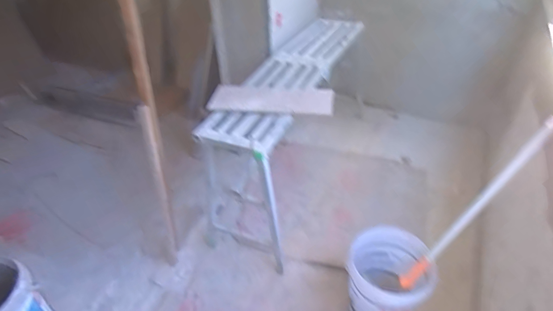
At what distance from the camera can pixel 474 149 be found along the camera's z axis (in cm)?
191.4

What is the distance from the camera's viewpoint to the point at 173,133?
7.549 ft

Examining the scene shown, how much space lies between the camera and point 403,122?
221.6cm

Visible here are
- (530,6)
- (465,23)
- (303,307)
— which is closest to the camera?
(303,307)

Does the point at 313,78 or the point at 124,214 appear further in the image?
the point at 124,214

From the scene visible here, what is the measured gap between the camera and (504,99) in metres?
1.842

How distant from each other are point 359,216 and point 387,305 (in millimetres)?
547

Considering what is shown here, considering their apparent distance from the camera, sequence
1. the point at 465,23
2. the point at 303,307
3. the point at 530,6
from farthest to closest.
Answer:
the point at 465,23 → the point at 530,6 → the point at 303,307

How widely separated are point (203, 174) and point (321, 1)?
1.282m

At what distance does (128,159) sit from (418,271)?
1607mm

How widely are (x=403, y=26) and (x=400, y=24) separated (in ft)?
0.075

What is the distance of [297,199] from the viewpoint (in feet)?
5.912

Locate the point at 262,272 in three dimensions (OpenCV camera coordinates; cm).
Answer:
(-5.8, 49.8, 149.8)

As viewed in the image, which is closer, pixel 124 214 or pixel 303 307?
pixel 303 307

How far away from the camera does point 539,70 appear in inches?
66.29

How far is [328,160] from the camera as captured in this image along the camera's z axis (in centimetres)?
203.4

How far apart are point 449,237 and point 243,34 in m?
1.517

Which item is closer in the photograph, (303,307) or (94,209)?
(303,307)

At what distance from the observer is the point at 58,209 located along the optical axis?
179.6 cm

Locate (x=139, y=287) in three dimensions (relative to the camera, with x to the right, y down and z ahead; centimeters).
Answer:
(-58.7, 56.4, 150.7)

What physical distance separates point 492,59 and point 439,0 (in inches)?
16.90

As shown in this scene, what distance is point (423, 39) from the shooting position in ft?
6.844

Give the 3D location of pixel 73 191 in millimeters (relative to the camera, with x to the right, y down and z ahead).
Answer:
(-1092, 191, 1894)
